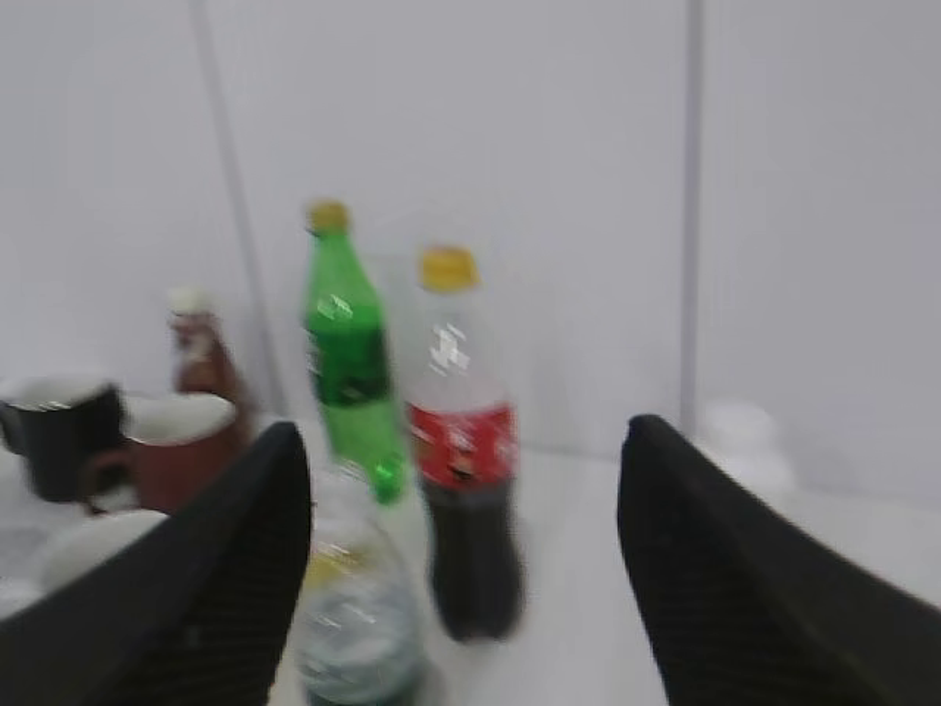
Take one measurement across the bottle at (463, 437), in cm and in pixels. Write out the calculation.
True size ≈ 22.9 cm
Opposite edges: (438, 248), (491, 637)
Size in the image = √((491 − 438)² + (637 − 248)²) = 393 px
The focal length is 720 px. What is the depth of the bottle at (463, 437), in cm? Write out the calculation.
Depth = focal length × true size ÷ size in the image = 720 × 22.9 ÷ 393 = 42.0 cm
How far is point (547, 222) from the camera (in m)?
0.55
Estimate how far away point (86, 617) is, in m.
0.07
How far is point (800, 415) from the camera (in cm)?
54.1
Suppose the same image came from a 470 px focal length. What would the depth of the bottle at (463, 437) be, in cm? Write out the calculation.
Depth = focal length × true size ÷ size in the image = 470 × 22.9 ÷ 393 = 27.4 cm
